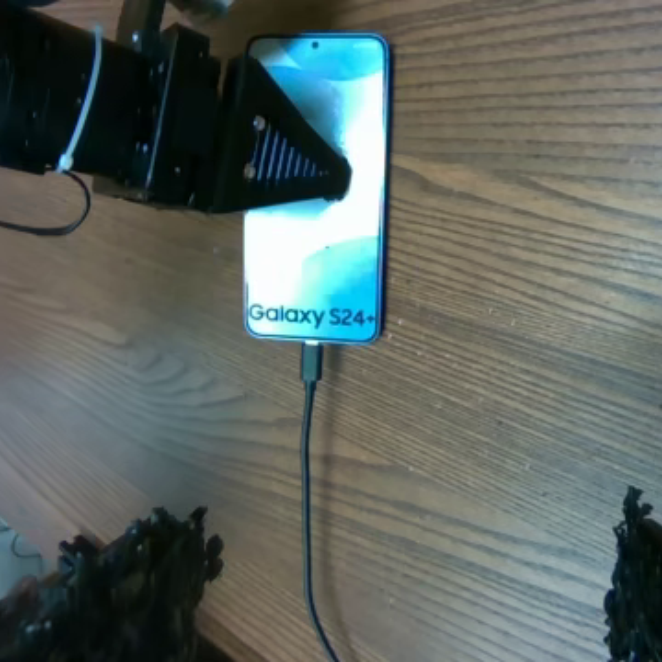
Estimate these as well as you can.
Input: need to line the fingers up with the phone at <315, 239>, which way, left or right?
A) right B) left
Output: B
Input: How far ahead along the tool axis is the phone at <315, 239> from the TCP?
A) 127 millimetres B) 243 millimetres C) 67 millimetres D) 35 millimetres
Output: B
